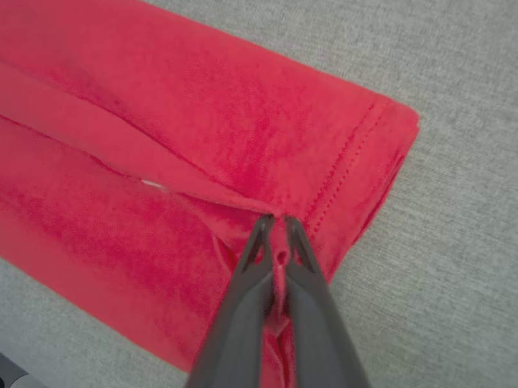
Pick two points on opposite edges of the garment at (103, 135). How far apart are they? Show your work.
Real size ≈ 14.4 cm
Opposite edges: (45, 284), (155, 8)
Size in the image = sqrt((155 - 45)^2 + (284 - 8)^2) = 297 px
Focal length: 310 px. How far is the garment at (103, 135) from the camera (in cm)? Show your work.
Depth = focal length * real size / size in the image = 310 * 14.4 / 297 = 15.0 cm
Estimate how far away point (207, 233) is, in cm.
13.2
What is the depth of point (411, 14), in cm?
13.0
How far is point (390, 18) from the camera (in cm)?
13.2
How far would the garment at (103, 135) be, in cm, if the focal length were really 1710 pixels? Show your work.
Depth = focal length * real size / size in the image = 1710 * 14.4 / 297 = 82.9 cm
